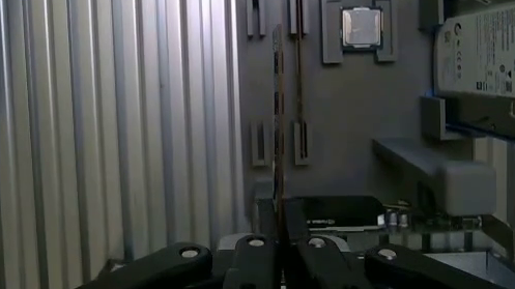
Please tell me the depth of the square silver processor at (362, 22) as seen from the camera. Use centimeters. 34.4
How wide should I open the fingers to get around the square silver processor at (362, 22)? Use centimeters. 3.3
